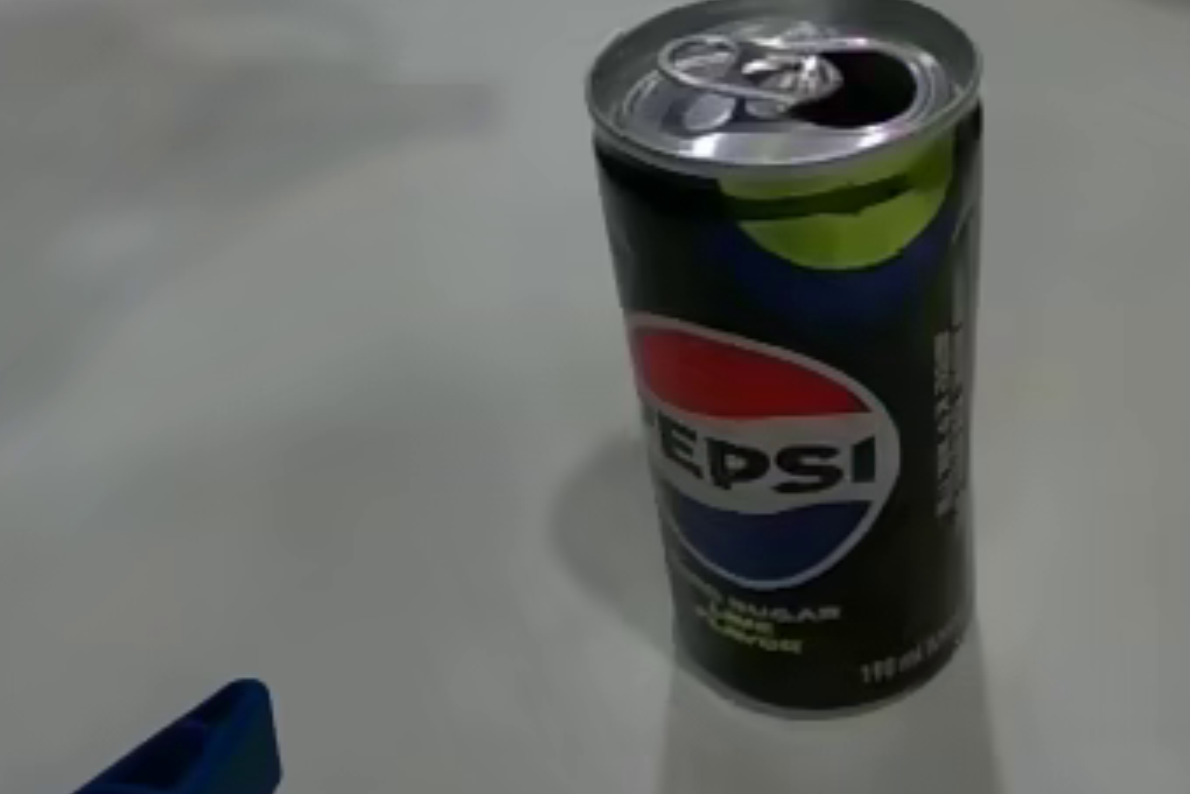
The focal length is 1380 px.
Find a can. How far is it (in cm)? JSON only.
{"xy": [792, 232], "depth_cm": 16.5}
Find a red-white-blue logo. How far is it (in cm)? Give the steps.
Location: (757, 466)
Edges: (649, 435), (885, 502)
Size in the image = sqrt((885 - 649)**2 + (502 - 435)**2) = 245 px
Physical size ~ 3.5 cm
Distance from the camera = focal length * physical size / size in the image = 1380 * 3.5 / 245 = 19.7 cm
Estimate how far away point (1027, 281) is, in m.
0.315
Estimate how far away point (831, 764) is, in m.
0.211
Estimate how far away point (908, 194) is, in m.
0.168
